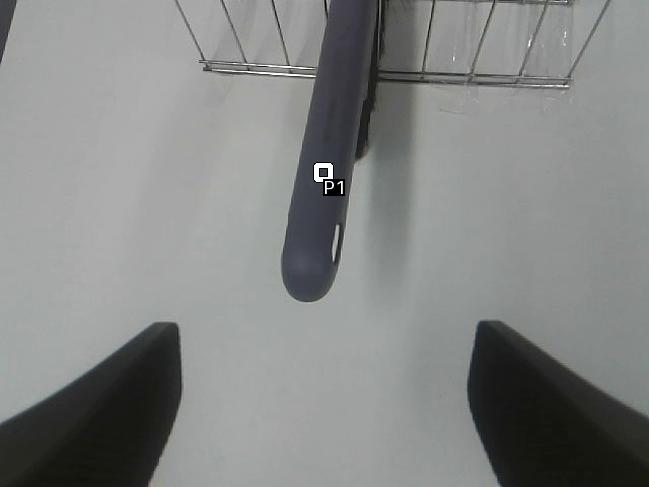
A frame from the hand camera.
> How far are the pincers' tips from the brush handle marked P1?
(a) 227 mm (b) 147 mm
(b)
